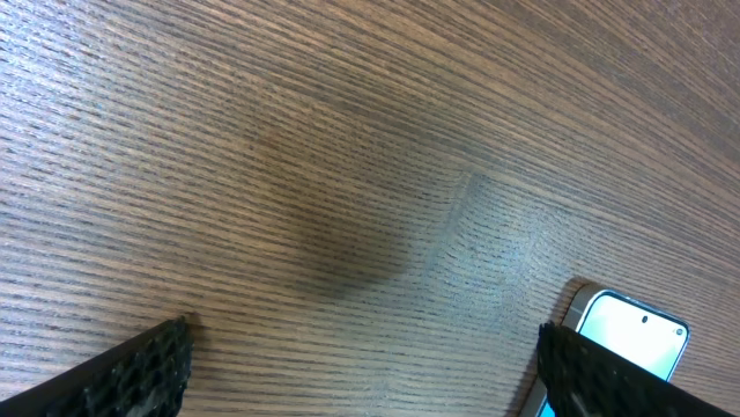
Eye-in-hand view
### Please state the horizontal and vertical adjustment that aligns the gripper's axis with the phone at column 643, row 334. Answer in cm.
It's 11.8 cm right and 4.6 cm down.

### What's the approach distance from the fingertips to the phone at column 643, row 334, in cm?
Around 4.9 cm forward.

